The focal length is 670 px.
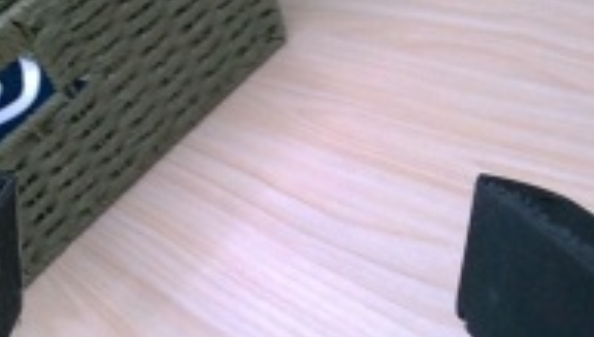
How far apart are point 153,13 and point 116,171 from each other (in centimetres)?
8.5

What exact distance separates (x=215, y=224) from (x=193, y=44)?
102 millimetres

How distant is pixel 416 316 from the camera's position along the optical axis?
0.280 metres

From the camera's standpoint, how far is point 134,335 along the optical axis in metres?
0.296

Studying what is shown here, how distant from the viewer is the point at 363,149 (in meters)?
0.350

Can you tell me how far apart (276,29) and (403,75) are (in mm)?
85

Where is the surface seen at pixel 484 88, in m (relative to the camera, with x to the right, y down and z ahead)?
(0.093, -0.041, 0.365)

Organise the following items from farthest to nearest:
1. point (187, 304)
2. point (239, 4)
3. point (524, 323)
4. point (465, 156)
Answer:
point (239, 4) → point (465, 156) → point (187, 304) → point (524, 323)

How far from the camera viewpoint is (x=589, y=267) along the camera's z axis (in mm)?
77

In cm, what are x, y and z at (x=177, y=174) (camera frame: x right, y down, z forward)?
(-6.6, 0.3, 36.3)

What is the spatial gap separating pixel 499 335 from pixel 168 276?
0.783 feet

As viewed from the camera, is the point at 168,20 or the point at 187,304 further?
the point at 168,20

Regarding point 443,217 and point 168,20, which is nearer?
point 443,217

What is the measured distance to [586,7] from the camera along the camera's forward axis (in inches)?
15.44

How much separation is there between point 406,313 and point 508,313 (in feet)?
0.635

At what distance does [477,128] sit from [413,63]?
2.47 inches

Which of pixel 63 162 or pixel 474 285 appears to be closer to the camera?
pixel 474 285

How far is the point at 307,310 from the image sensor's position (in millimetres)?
291

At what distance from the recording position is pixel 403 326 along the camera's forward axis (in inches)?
10.96

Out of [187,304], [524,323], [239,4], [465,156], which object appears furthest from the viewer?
[239,4]

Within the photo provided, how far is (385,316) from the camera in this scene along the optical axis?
0.927 ft

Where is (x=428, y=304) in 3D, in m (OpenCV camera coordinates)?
(0.051, 0.054, 0.283)

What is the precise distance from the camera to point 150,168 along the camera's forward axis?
370mm
